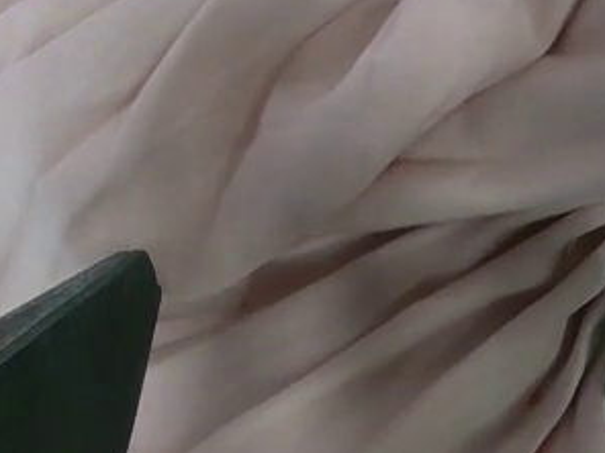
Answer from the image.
the point at column 330, row 160 depth estimate ... 15 cm
farther from camera (the point at column 25, row 356 vs the point at column 303, row 274) ... the point at column 303, row 274
the point at column 552, row 80 camera range ... 13 cm
distance camera to the point at column 321, row 166 ... 15 cm
camera depth of the point at column 485, row 339 ... 16 cm
distance from the point at column 552, row 80 to the point at column 321, row 166 ... 4 cm
